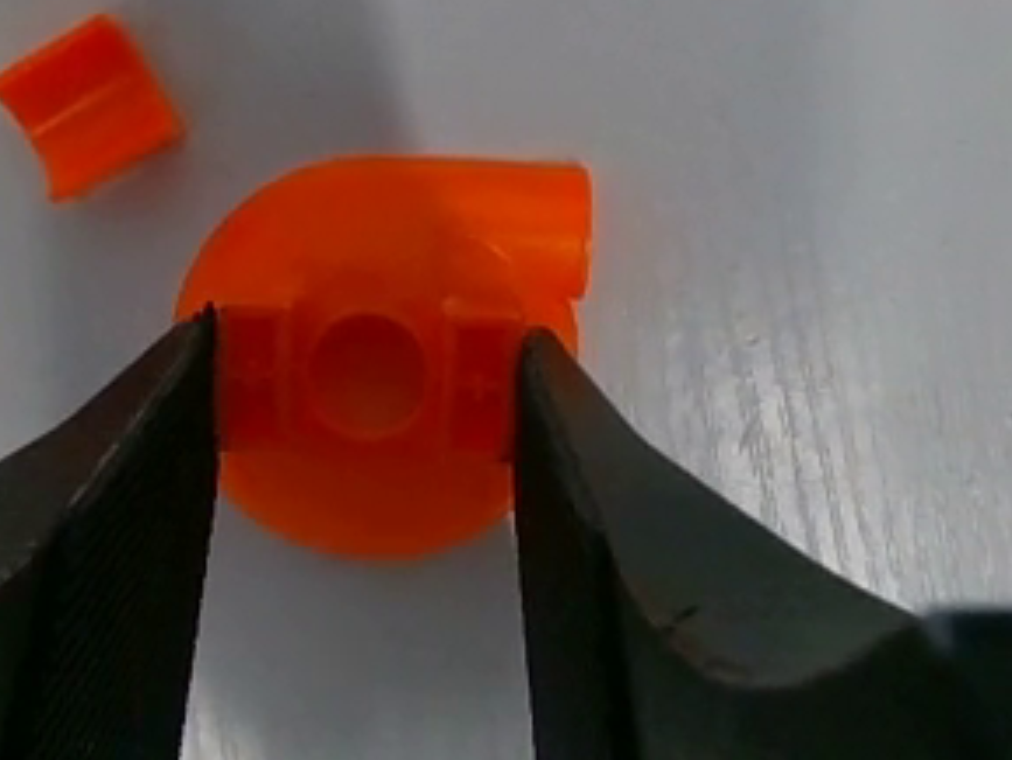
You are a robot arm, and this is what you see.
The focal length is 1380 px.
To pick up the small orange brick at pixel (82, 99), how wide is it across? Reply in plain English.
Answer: The small orange brick at pixel (82, 99) is roughly 1.6 centimeters across.
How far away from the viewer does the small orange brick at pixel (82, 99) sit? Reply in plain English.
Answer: The small orange brick at pixel (82, 99) sits 15.6 centimeters from the camera.
